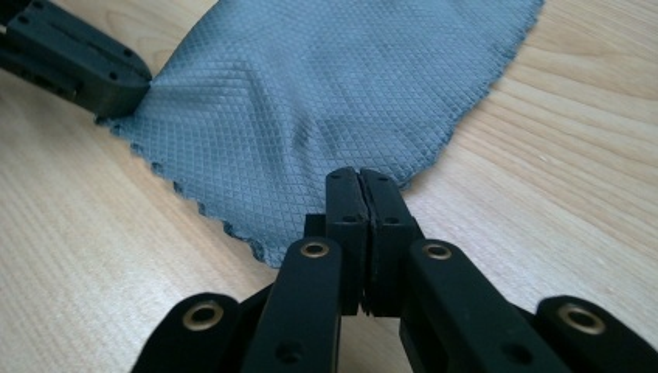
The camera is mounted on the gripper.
[request] What distance separates the cloth at (x=351, y=132) from the camera? Measure in cm.
[reply] 11.4 cm.
[request] Compute the depth of the surface at (x=51, y=227) in camera coordinates. Measure in cm.
[reply] 11.8 cm.
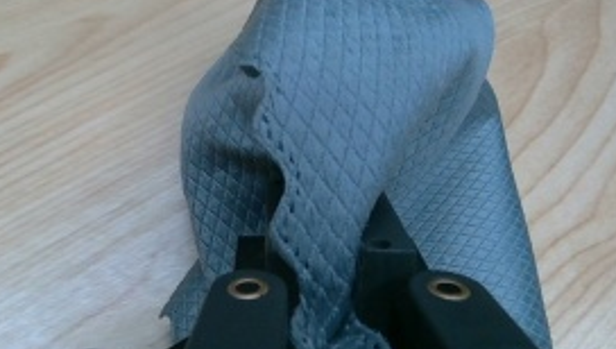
[request] What distance separates the bunched grey cloth at (x=356, y=125) from the camera? Measure in cm.
[reply] 9.3 cm.
[request] Compute the depth of the surface at (x=610, y=273) in camera coordinates. Measure in cm.
[reply] 15.6 cm.
